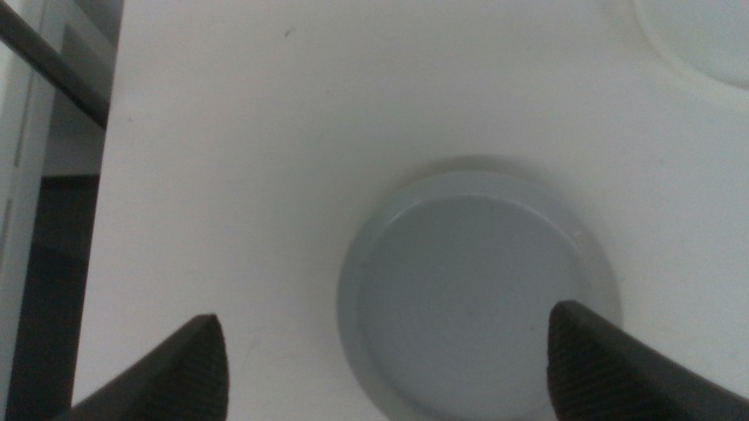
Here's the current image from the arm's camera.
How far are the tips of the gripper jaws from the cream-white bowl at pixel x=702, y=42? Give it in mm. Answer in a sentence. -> Measured at the fingertips, my distance to the cream-white bowl at pixel x=702, y=42 is 436 millimetres.
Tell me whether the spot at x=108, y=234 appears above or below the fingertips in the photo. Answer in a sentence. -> The spot at x=108, y=234 appears above the fingertips in the photo.
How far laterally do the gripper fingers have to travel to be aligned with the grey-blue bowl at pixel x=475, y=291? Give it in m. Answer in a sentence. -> In the left-right direction, the grey-blue bowl at pixel x=475, y=291 is displaced from the claw by 0.066 metres right.
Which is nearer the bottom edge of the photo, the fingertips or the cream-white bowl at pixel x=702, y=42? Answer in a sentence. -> The fingertips are closer to the bottom edge than the cream-white bowl at pixel x=702, y=42.
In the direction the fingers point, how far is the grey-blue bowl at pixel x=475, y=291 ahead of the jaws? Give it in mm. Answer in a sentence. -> The approach-axis offset between the TCP and the grey-blue bowl at pixel x=475, y=291 is 218 millimetres.
